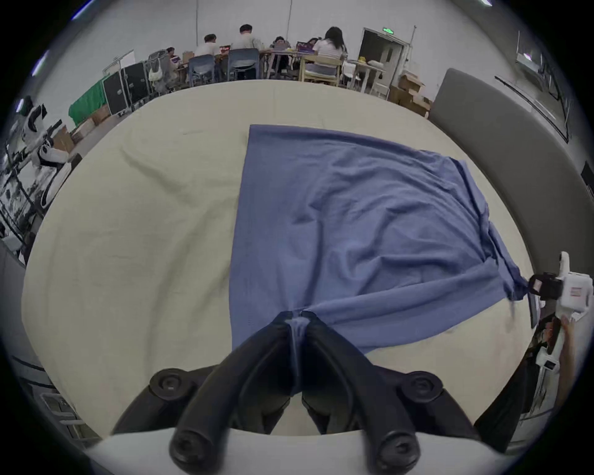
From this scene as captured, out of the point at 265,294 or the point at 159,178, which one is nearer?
the point at 265,294

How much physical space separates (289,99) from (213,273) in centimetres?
63.4

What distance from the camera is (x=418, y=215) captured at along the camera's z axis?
24.5cm

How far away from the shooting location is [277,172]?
0.842 ft

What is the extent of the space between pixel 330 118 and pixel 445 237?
41.9 centimetres

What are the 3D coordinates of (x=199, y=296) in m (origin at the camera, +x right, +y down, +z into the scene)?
(-0.099, 0.059, 0.155)

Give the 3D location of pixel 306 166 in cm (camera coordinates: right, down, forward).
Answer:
(1.5, -11.6, 27.1)

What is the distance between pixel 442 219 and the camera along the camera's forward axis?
24.9cm

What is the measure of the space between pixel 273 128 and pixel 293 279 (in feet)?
1.009

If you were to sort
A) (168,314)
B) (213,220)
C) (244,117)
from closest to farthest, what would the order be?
(168,314) < (213,220) < (244,117)

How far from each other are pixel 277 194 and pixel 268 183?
0.083 feet

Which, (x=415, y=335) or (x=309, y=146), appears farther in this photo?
(x=309, y=146)

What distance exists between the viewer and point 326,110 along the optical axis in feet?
1.516

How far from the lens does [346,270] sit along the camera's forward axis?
0.574 feet

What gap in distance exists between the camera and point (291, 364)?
0.311ft

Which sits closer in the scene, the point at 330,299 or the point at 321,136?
the point at 330,299

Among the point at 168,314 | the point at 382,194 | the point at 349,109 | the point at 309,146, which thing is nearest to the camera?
the point at 168,314

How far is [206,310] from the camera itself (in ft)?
0.488

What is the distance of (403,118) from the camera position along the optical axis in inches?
24.67

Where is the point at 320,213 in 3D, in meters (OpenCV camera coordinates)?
(0.029, -0.033, 0.225)

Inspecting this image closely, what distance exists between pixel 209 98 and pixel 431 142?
2.990ft

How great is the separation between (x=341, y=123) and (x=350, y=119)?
71 mm

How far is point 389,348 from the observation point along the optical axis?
0.479 feet
